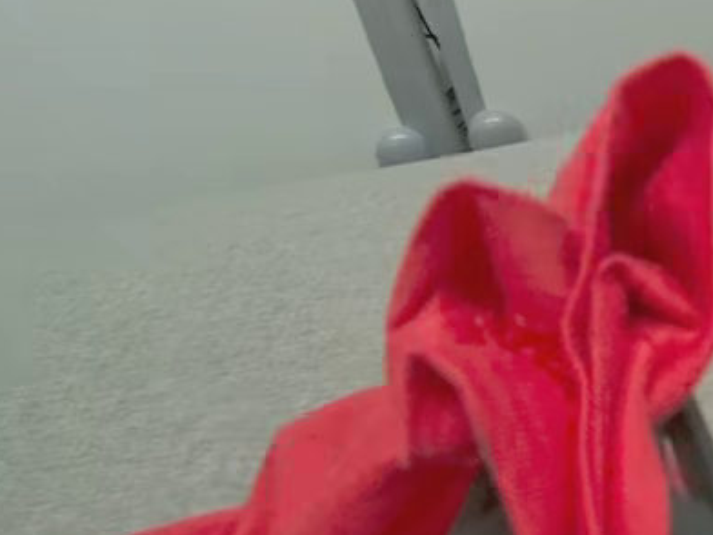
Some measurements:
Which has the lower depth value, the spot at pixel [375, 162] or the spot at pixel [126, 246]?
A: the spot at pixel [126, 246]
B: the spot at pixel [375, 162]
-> A
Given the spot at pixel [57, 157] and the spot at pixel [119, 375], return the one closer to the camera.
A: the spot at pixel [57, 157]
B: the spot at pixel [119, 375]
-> B
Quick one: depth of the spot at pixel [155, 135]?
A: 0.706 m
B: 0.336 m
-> A
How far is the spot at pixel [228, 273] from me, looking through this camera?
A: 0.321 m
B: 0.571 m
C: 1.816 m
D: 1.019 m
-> A
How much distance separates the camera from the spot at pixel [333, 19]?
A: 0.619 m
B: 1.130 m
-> A
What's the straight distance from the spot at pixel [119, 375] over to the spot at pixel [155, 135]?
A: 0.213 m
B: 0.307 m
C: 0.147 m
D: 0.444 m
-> D
